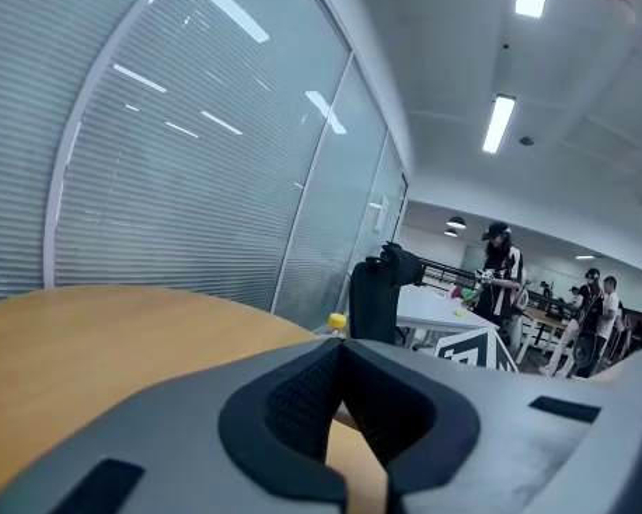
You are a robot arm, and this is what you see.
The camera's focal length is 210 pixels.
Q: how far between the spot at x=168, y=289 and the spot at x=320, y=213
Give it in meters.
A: 1.056m
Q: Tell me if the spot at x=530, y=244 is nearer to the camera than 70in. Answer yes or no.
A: no
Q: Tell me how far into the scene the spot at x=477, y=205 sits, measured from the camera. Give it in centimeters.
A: 323.0cm
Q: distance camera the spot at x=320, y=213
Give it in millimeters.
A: 1488mm
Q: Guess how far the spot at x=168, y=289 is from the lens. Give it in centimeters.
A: 68.9cm
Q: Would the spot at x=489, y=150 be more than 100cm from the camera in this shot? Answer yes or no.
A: yes
